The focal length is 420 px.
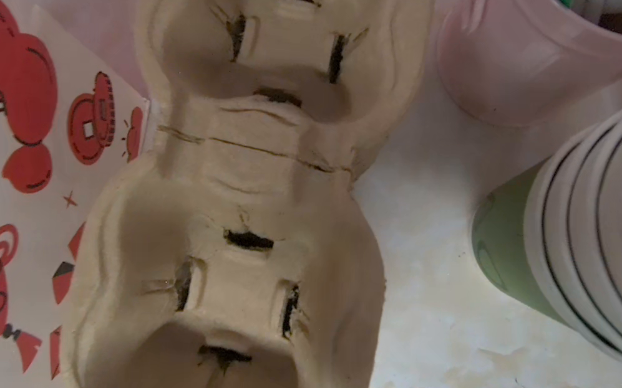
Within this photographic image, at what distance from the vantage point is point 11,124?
0.15 meters

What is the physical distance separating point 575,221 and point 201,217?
0.13 metres

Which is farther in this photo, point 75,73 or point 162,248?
point 75,73

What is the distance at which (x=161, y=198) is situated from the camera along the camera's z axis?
0.497 feet

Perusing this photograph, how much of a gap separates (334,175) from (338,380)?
0.06 metres

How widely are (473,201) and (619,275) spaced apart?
0.15 meters

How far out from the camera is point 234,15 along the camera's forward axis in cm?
18.0

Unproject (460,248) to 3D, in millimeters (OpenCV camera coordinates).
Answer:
(92, 31, 271)

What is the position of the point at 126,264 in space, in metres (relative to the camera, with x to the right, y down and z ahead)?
(-0.065, 0.023, 0.143)

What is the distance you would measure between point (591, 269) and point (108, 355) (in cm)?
16.0

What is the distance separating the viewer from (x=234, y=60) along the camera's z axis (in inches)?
6.92

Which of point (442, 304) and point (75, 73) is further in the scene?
point (442, 304)

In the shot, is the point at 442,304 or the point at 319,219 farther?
the point at 442,304

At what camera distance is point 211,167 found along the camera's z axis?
14.5 centimetres

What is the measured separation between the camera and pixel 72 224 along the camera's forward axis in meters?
0.20

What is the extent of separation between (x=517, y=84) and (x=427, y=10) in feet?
0.30

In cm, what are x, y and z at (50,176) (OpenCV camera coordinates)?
(-11.7, -0.7, 17.8)

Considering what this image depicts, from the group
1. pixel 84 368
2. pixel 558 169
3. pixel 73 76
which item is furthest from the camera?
pixel 73 76

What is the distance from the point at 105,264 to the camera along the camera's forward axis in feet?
0.46

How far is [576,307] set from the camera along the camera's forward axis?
0.509ft

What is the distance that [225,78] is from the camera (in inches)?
6.80

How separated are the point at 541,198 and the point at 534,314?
0.13m

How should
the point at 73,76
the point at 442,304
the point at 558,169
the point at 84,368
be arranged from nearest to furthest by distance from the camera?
the point at 84,368, the point at 558,169, the point at 73,76, the point at 442,304
